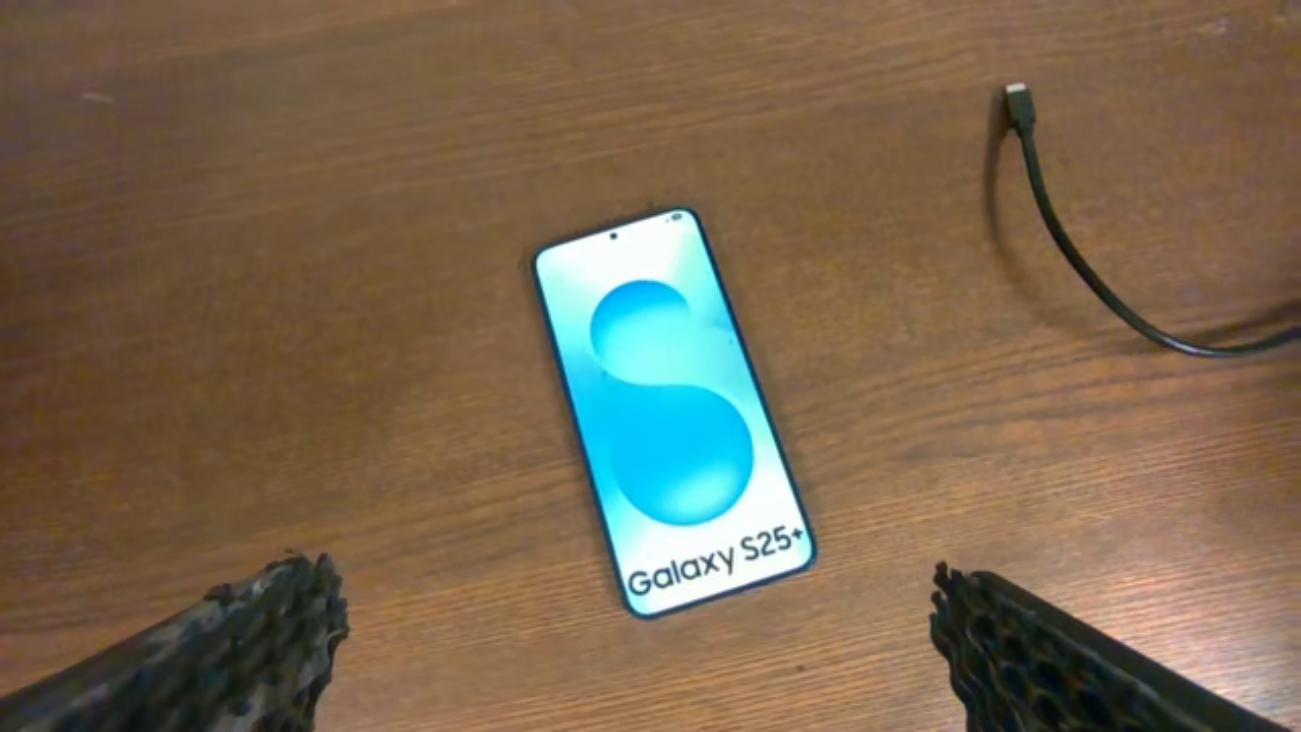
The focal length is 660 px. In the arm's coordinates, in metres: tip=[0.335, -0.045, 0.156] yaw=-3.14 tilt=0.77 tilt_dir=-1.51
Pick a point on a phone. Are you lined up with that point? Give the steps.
Phone: pixel (675, 407)
Spot straight below the gripper: (670, 586)
Offset right in the picture ~ 0.002 m
Offset up in the picture ~ 0.068 m
Picture right, in the arm's axes = (cos(yaw), sin(yaw)) = (cos(-3.14), sin(-3.14)) = (-1.000, -0.002)
Picture up, in the arm's axes = (-sin(yaw), cos(yaw)) = (0.002, -1.000)
Move = offset right * picture right + offset up * picture up = 0.002 * (-1.000, -0.002) + 0.068 * (0.002, -1.000) = (-0.002, -0.068) m
Target = tip + move = (0.335, -0.045) + (-0.002, -0.068) = (0.333, -0.113) m
Distance to move = sqrt((-0.002)**2 + (-0.068)**2) = 0.068 m
Lined up (within 0.02 m)? 0.068 >= 0.02, so no
